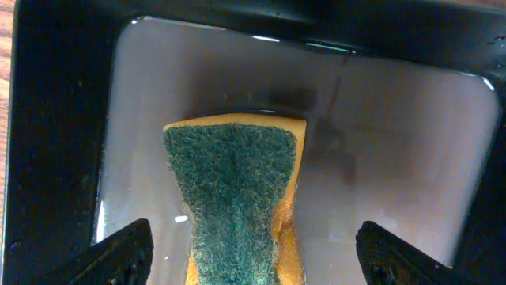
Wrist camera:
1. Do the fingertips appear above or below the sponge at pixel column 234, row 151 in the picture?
Below
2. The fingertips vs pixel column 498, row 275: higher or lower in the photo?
Higher
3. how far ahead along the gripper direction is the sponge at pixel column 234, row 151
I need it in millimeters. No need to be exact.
Approx. 12 mm
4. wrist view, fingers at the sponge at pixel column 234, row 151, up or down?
Up
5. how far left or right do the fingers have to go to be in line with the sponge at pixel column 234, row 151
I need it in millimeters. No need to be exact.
7 mm left
